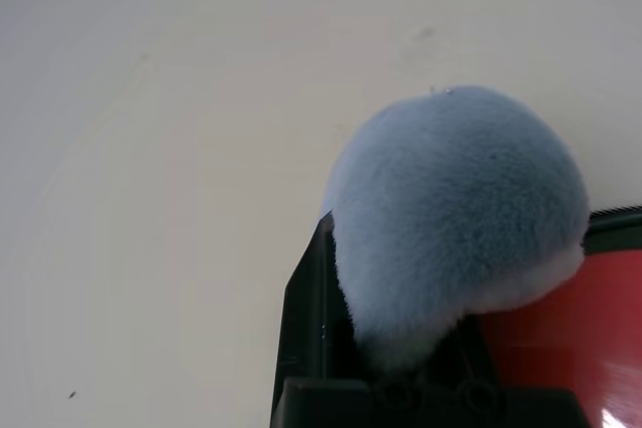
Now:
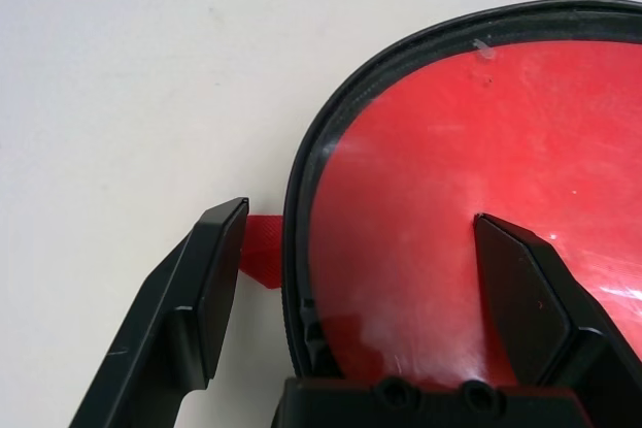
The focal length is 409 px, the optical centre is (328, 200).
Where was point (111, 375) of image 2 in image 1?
on the gripper
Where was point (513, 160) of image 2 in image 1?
out of view
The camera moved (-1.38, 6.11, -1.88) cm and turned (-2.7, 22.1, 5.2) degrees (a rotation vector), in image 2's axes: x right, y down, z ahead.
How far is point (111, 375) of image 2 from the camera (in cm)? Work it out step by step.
Same point in image 1: it moves with the camera, so can't triangulate
Depth by eye ≈ 6.5 cm
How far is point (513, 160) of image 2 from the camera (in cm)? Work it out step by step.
Same point in image 1: out of view, so can't triangulate
Depth by eye ≈ 12.8 cm
